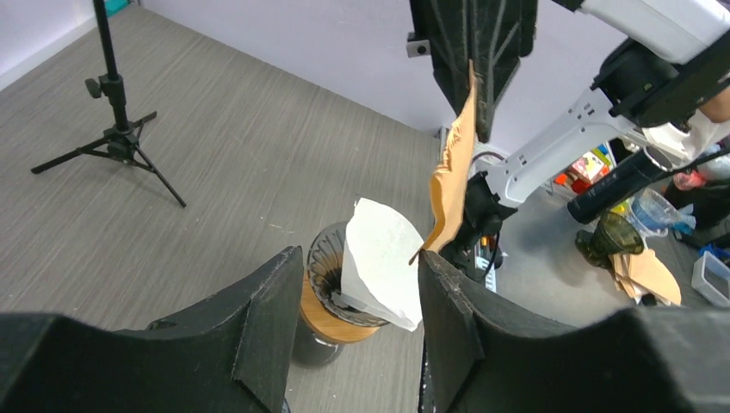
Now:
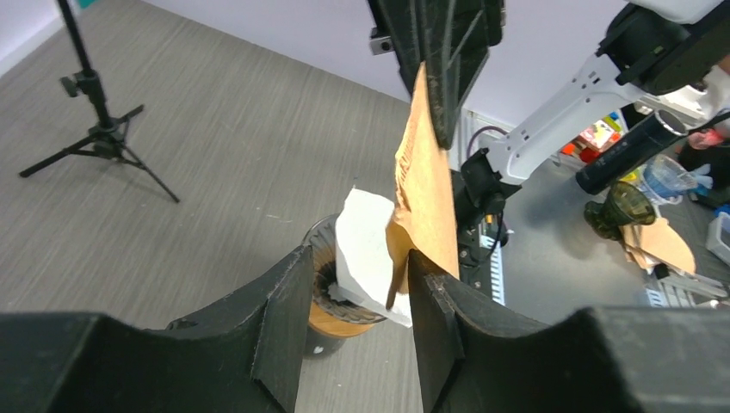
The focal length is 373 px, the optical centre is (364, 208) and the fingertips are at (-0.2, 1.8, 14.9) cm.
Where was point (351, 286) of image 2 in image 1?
[356, 292]
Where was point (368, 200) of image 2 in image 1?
[376, 210]
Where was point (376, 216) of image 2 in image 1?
[381, 226]
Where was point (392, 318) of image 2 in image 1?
[396, 323]
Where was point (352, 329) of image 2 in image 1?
[355, 333]
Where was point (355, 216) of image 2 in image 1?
[362, 224]
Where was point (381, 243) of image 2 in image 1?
[385, 252]
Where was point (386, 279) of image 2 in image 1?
[389, 285]
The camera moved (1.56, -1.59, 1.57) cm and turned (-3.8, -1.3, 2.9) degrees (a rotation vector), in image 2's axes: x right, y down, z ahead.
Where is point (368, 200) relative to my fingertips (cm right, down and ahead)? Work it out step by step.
Same point in image 1: (376, 210)
Lens distortion: small
Corrected for the turn = (376, 210) rotated by (3.8, 1.3, -2.9) degrees = (384, 184)
Disparity in x = 384 - 368 = 16 px
Pixels from centre = 384 - 364 = 20 px
Depth = (focal length × move right - pixels from centre × move ahead) / disparity = (373 × 1.56 - 20 × 1.57) / 16 = (581.88 - 31.4) / 16 = 550.48 / 16 = 34.4 cm
Right of the camera = (x - centre x) × depth / focal length = (368 - 364) × 34.4 / 373 = 0.4 cm
Down from the camera = (y - centre y) × depth / focal length = (200 - 208) × 34.4 / 373 = -0.7 cm
Offset = (right, down, depth) - fingertips = (0.4, -0.7, 34.4) - (-0.2, 1.8, 14.9) = (0.6, -2.5, 19.5) cm
Between the fingers? no
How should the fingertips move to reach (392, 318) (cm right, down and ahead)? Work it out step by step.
Same point in image 1: (396, 323)
Lens distortion: small
Corrected for the turn = (396, 323) rotated by (3.8, 1.3, -2.9) degrees = (409, 295)
Disparity in y = 295 - 318 = -23 px
Pixels from centre = 295 - 208 = 87 px
Depth = (focal length × move down - pixels from centre × move ahead) / disparity = (373 × (-1.59) - 87 × 1.57) / (-23) = (-593.07 - 136.59) / (-23) = -729.66 / (-23) = 31.7 cm
Right of the camera = (x - centre x) × depth / focal length = (392 - 364) × 31.7 / 373 = 2.4 cm
Down from the camera = (y - centre y) × depth / focal length = (318 - 208) × 31.7 / 373 = 9.3 cm
Offset = (right, down, depth) - fingertips = (2.4, 9.3, 31.7) - (-0.2, 1.8, 14.9) = (2.6, 7.5, 16.8) cm
Between the fingers? no
